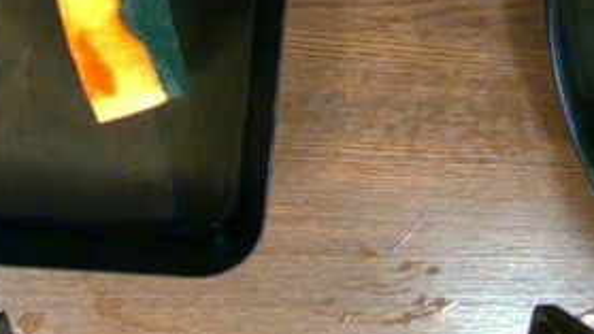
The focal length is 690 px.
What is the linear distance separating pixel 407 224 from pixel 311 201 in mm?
47

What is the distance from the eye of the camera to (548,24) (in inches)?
11.39

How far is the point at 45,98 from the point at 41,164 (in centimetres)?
2.9

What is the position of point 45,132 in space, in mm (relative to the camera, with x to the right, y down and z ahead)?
(-107, -15, 291)

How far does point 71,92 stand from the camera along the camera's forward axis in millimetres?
288

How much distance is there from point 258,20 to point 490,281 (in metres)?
0.166

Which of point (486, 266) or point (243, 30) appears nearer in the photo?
point (243, 30)

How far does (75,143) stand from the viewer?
29.4 centimetres

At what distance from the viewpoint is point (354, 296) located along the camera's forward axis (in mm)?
331

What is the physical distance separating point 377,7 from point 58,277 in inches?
7.27

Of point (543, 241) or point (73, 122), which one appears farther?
point (543, 241)

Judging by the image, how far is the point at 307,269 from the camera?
32.4cm

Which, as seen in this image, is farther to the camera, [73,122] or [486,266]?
[486,266]

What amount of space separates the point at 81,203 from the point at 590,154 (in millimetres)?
226

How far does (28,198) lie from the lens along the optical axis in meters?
0.297

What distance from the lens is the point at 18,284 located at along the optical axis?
0.307m

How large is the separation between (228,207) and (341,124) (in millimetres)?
62

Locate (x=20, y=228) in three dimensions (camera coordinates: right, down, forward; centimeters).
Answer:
(-11.9, 2.6, 29.7)

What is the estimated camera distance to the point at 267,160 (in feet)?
0.926

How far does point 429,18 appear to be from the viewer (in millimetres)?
303

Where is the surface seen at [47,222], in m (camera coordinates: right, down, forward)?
(-0.108, 0.024, 0.300)
